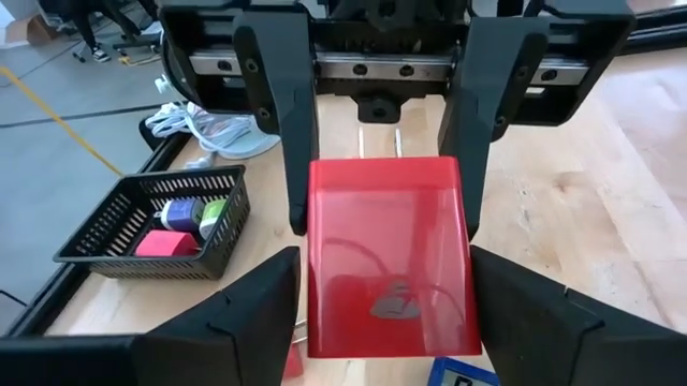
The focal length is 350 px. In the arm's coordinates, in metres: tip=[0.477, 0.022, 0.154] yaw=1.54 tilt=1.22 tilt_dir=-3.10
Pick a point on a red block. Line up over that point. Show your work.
Red block: at (389, 257)
Going straight down, the gripper lands at: (378, 257)
Offset right in the image ≈ 0.004 m
Offset up in the image ≈ -0.008 m
Image right, in the arm's axes = (cos(yaw), sin(yaw)) = (cos(1.54), sin(1.54)) = (0.031, 1.000)
Image up, in the arm's axes = (-sin(yaw), cos(yaw)) = (-1.000, 0.031)
Move = offset right × image right + offset up × image up = 0.004 × (0.031, 1.000) + (-0.008) × (-1.000, 0.031) = (0.008, 0.004) m
New position = tip + move = (0.477, 0.022) + (0.008, 0.004) = (0.485, 0.026) m
Distance to move = √(0.008² + 0.004²) = 0.009 m
Lined up to begin with (within 0.02 m)? 0.009 < 0.02, so yes
